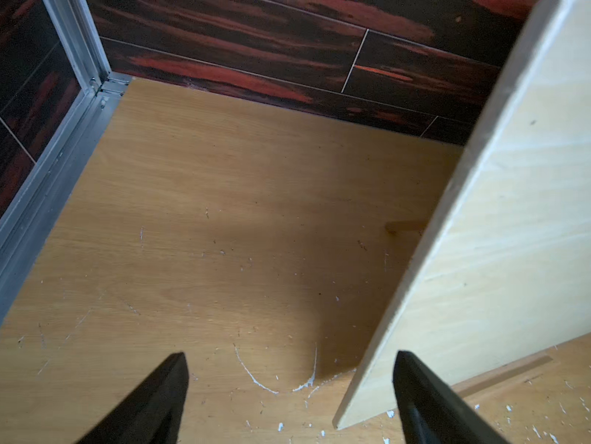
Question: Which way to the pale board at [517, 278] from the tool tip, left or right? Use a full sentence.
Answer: Measured against the claw, the pale board at [517, 278] lies right.

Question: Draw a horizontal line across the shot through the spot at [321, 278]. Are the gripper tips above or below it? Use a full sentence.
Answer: The gripper tips appear below the spot at [321, 278] in the shot.

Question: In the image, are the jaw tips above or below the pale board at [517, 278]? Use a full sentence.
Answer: In the image, the jaw tips are below the pale board at [517, 278].

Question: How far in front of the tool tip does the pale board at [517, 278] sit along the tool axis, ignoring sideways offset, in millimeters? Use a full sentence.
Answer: Measured along the approach axis, the fingertips are short of the pale board at [517, 278] by 59 mm.

